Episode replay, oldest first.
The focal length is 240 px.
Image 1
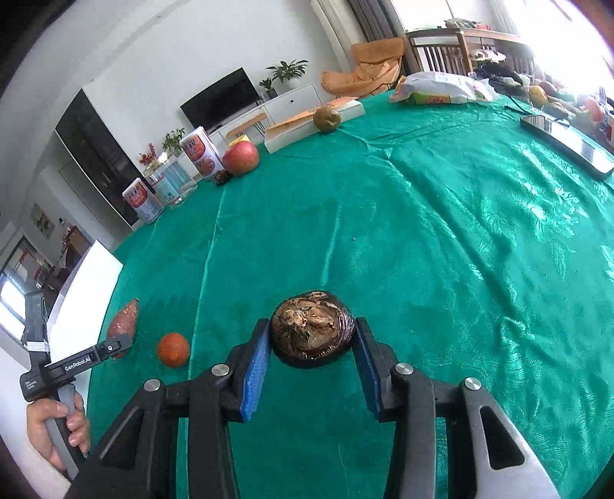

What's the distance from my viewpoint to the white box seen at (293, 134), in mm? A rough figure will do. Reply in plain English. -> The camera is 400 mm from the white box seen at (293, 134).
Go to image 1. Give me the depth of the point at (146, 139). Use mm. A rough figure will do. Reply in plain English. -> The depth is 2164 mm.
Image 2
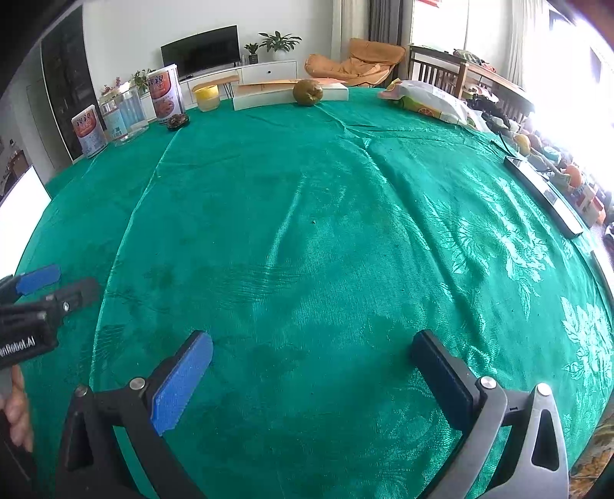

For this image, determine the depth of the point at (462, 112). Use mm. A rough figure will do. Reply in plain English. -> 287 mm from the camera.
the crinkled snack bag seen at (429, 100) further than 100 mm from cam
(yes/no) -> yes
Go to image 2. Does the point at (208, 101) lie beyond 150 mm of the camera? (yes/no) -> yes
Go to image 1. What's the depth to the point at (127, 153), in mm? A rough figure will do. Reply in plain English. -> 2127 mm from the camera.
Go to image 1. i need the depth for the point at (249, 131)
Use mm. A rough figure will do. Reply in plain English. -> Roughly 2313 mm.
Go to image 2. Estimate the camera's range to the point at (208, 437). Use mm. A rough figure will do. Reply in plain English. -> Its depth is about 81 mm.
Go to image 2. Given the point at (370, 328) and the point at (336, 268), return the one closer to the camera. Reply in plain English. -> That would be the point at (370, 328).
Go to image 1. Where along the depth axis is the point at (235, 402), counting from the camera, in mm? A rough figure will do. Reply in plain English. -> Close to 63 mm.
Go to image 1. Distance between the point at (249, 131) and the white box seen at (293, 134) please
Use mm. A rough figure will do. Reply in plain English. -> About 2379 mm.
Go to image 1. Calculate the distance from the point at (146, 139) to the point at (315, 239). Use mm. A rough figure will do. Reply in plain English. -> It's about 3268 mm.
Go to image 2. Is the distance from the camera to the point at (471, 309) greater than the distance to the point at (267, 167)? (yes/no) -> no
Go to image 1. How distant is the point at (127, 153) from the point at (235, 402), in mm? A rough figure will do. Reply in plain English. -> That's roughly 3468 mm.
